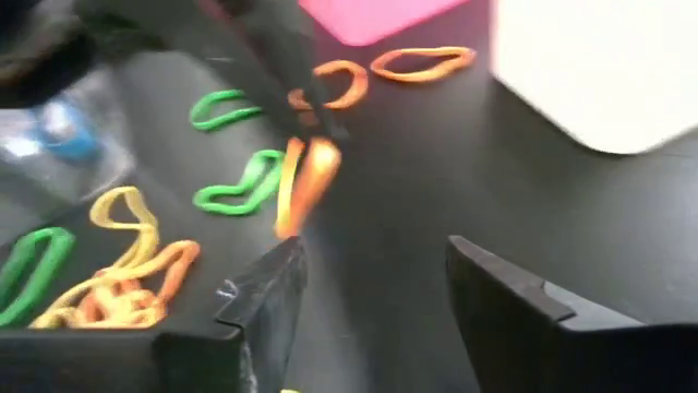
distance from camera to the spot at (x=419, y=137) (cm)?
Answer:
25.3 centimetres.
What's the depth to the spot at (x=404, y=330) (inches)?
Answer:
6.9 inches.
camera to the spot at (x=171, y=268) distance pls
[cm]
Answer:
21.9 centimetres.
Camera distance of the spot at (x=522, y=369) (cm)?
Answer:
6.9 centimetres.
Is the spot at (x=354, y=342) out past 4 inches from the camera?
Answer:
Yes.
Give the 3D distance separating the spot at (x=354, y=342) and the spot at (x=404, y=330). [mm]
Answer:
25 millimetres.
